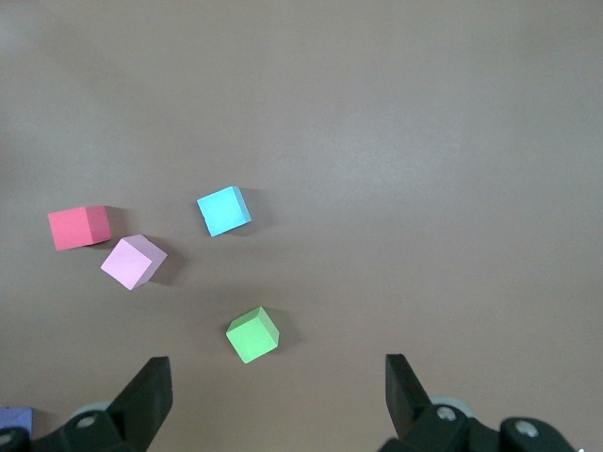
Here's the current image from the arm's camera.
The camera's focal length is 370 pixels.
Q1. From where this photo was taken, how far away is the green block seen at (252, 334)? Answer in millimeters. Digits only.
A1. 573

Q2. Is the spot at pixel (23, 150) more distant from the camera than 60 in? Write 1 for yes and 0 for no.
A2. 0

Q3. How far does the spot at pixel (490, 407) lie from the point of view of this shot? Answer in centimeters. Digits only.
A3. 64.5

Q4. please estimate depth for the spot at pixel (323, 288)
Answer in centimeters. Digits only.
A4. 62.8

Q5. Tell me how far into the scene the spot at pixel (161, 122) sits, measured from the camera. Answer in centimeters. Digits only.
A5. 60.4

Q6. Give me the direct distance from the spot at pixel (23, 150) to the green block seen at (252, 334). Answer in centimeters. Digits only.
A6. 49.6

